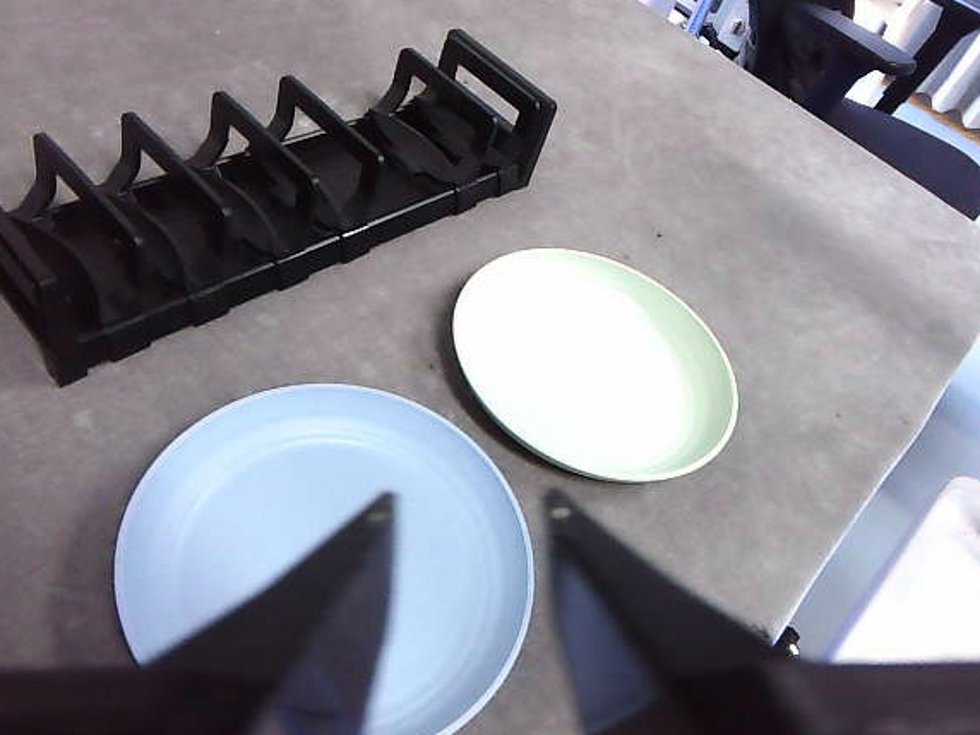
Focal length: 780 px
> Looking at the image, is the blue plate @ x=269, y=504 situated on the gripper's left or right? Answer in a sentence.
With respect to the fingers, the blue plate @ x=269, y=504 is located on the left.
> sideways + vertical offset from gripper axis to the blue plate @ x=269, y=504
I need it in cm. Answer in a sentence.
In the gripper frame, pointing the fingers straight at the blue plate @ x=269, y=504 calls for a shift of 10.5 cm to the left and 14.3 cm down.
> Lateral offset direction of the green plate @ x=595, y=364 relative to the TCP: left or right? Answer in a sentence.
To center on the green plate @ x=595, y=364, the arm must translate right.
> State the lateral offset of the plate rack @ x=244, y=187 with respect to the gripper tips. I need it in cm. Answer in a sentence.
The left/right displacement of the plate rack @ x=244, y=187 relative to the tool tip is 15.3 cm to the left.
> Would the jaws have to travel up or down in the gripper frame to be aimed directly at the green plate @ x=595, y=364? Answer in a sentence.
In the gripper's frame, the vertical direction toward the green plate @ x=595, y=364 is down.
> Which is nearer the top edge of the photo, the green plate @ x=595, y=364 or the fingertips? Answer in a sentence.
The green plate @ x=595, y=364 is closer to the top edge than the fingertips.
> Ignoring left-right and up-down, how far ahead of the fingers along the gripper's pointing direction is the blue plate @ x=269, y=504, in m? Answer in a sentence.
The forward distance from the fingertips along the approach axis to the blue plate @ x=269, y=504 is 0.242 m.
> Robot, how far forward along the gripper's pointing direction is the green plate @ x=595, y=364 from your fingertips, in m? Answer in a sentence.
In the gripper's forward direction, the gap from the tips to the green plate @ x=595, y=364 measures 0.392 m.
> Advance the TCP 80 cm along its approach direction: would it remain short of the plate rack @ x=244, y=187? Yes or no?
no
